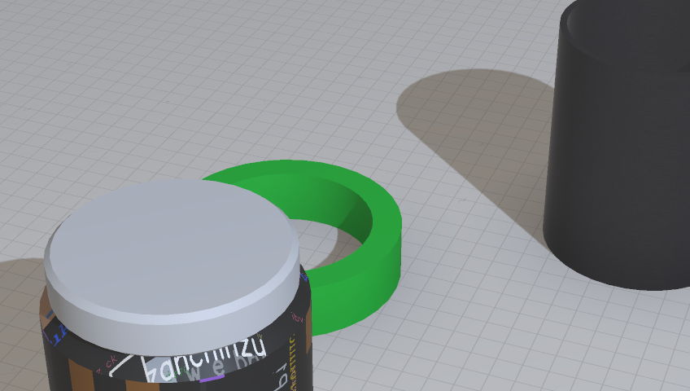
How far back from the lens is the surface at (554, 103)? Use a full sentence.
By my estimate, the surface at (554, 103) is 614 mm from the camera.
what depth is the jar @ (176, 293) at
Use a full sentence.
Seen from the camera, the jar @ (176, 293) lies at a depth of 414 mm.
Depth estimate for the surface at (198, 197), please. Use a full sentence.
From the viewpoint of this photo, the surface at (198, 197) is 457 mm away.
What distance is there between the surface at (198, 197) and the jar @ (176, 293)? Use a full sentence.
The actual distance between the surface at (198, 197) and the jar @ (176, 293) is close to 51 mm.
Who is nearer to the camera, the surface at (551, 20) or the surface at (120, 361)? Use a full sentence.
Between the surface at (551, 20) and the surface at (120, 361), the one closer to the camera is the surface at (120, 361).
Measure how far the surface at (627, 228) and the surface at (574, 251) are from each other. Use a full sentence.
Measured point to point, the surface at (627, 228) and the surface at (574, 251) are 30 mm apart.
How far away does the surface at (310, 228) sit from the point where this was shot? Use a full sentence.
By my estimate, the surface at (310, 228) is 655 mm from the camera.
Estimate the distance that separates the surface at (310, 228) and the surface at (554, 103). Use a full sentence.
The direct distance between the surface at (310, 228) and the surface at (554, 103) works out to 124 mm.
